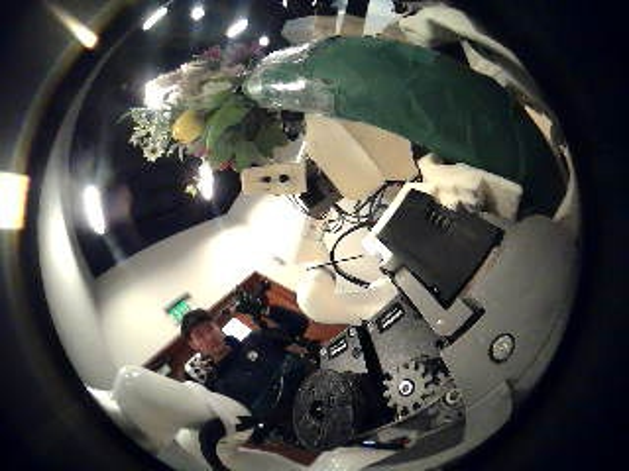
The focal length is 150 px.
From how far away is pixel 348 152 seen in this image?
10.8 cm

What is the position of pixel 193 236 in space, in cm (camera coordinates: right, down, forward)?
(-192.7, 7.5, 206.7)

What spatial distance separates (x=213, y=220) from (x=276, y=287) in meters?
1.899

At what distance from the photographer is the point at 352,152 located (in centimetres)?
10.7

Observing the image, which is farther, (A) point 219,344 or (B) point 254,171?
(A) point 219,344

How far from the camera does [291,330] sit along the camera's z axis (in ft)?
2.096

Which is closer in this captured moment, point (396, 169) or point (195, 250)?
point (396, 169)

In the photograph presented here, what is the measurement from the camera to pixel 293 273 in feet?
6.582

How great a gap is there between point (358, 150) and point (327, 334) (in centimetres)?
183.0

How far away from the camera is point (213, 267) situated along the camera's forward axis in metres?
1.671

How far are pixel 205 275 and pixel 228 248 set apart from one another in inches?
24.51

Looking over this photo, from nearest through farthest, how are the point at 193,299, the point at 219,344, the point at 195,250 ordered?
the point at 219,344 → the point at 193,299 → the point at 195,250

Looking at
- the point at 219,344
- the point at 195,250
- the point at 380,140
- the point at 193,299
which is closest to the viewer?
the point at 380,140

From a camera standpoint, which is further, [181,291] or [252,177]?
[181,291]

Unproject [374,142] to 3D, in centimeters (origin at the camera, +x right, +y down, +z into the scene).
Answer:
(5.2, -7.3, 10.4)

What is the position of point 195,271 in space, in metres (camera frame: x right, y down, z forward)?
(-1.413, 0.493, 1.515)

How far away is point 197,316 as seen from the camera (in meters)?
0.522

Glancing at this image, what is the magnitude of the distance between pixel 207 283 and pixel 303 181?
1.894 m

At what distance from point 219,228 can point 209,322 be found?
228.6cm

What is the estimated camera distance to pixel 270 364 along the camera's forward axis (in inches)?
20.52

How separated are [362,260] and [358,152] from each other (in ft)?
7.096

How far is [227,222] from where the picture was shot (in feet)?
8.691

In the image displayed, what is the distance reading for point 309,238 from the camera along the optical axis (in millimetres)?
437
